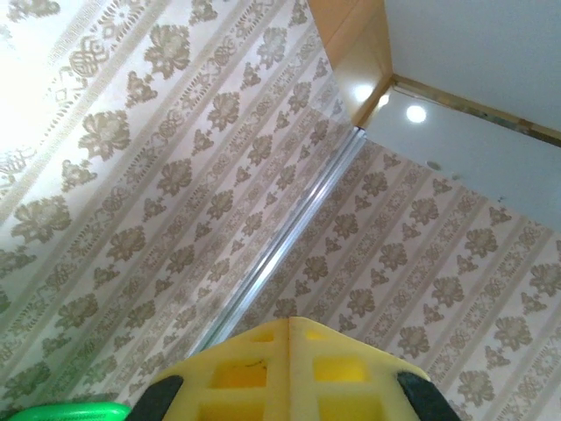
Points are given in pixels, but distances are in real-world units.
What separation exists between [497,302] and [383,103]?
6.863 feet

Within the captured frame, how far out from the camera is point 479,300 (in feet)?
2.41

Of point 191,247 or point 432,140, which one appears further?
point 432,140

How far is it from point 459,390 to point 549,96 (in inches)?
72.21

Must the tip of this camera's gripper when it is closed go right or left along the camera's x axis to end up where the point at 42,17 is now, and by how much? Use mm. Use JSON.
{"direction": "left", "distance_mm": 236}

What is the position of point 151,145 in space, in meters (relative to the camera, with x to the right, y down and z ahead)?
(-0.191, -0.095, 0.492)

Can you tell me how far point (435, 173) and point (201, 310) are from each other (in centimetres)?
67.0

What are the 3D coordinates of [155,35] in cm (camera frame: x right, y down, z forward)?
(-15.7, -21.5, 41.5)

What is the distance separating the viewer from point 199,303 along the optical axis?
2.658ft

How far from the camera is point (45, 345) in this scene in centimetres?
53.3

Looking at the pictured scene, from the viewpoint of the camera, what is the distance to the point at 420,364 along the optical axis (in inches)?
29.07

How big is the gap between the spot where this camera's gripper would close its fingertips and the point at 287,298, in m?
0.82

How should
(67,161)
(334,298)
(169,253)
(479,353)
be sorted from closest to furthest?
(67,161)
(169,253)
(479,353)
(334,298)

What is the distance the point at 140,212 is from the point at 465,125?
234.1 centimetres

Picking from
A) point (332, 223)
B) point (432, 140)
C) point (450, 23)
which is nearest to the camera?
point (332, 223)

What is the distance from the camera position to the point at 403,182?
87.0 centimetres

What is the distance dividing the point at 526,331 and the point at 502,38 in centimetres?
157.0

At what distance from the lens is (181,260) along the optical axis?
67.7cm

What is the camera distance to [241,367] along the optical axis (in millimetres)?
73

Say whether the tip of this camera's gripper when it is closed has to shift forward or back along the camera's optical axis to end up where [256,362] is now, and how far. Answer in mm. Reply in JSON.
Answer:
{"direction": "back", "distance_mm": 21}

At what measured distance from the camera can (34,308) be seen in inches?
19.12

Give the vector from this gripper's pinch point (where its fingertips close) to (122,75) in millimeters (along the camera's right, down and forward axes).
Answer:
(-197, -198, 317)

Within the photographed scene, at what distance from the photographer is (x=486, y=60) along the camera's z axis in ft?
6.06

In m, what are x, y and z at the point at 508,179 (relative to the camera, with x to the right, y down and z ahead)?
(1.406, -0.198, 2.110)

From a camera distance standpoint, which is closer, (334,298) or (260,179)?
(260,179)

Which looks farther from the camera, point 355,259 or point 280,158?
point 355,259

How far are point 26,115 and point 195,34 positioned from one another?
0.738ft
